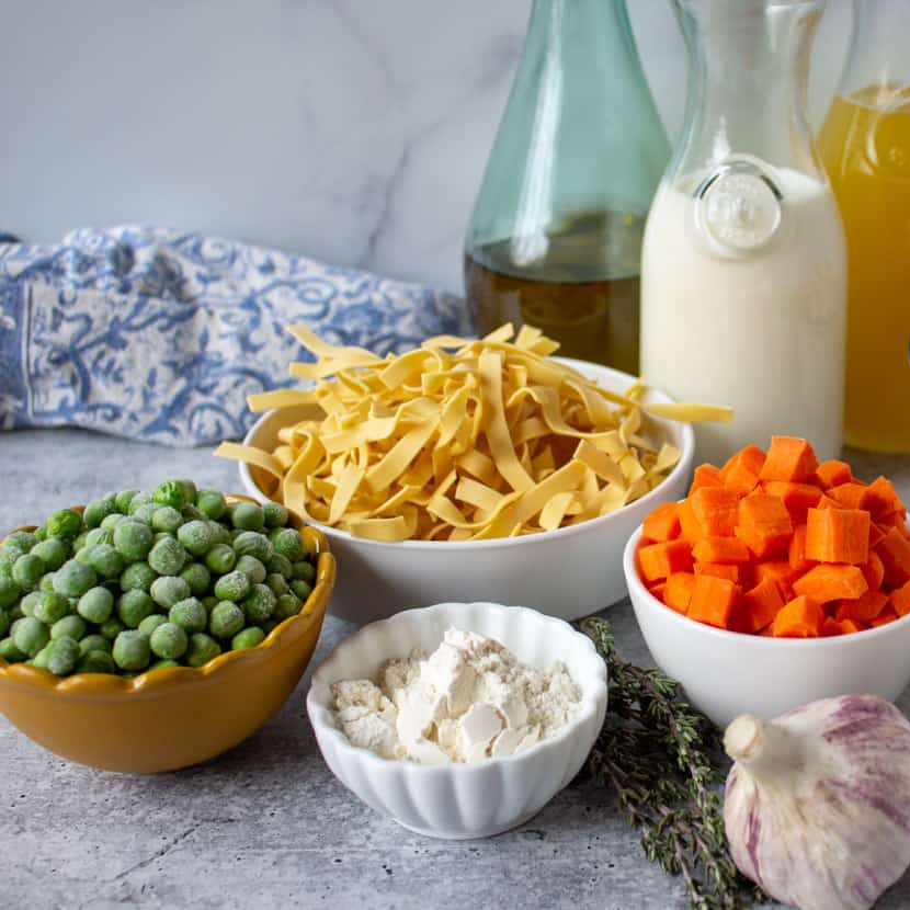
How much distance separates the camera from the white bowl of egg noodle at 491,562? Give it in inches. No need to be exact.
28 in

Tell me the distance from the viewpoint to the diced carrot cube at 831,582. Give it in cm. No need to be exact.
65 cm

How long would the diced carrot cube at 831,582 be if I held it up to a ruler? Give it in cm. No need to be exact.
2 cm

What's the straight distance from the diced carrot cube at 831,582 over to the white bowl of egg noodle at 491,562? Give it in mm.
128 mm

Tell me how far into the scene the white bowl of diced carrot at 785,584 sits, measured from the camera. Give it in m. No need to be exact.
0.66 m

